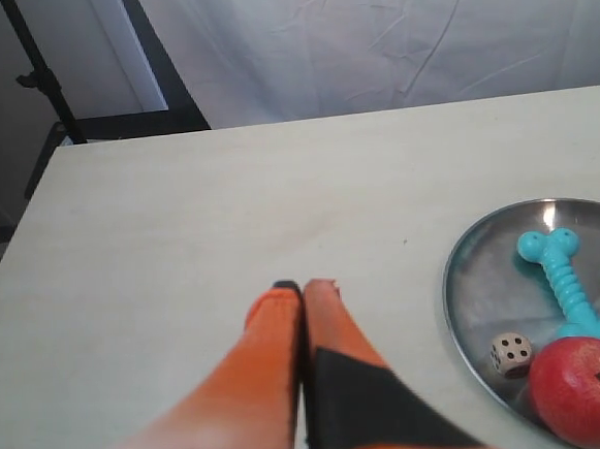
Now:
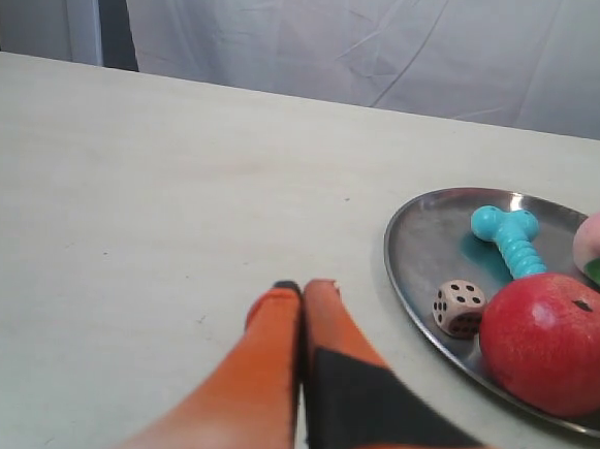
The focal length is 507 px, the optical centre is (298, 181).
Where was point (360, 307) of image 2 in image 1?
[431, 363]
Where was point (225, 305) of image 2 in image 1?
hidden
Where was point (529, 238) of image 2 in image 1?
[571, 260]
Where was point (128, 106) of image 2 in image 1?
[202, 181]
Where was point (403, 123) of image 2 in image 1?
[444, 120]
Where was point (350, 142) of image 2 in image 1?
[398, 165]
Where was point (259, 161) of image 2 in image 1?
[322, 216]
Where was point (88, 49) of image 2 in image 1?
[141, 74]
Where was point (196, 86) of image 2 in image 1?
[250, 132]
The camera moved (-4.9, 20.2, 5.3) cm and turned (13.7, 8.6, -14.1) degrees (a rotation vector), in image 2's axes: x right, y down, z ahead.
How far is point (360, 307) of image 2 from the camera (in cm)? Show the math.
Same point in image 1: (431, 363)
Lens distortion: small
Without the rotation = (431, 363) rotated by (-13.7, -8.6, 14.1) degrees = (296, 530)
Disparity in y = 530 − 307 = 223 px
Pixels from centre = 530 − 181 = 349 px
Depth = (focal length × move down − pixels from centre × move ahead) / disparity = (507 × 20.2 − 349 × 5.3) / 223 = (10241.4 − 1849.7) / 223 = 8391.7 / 223 = 37.6 cm
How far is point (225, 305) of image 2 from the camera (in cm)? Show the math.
Same point in image 1: hidden, so can't triangulate
Estimated depth ≈ 36.0 cm
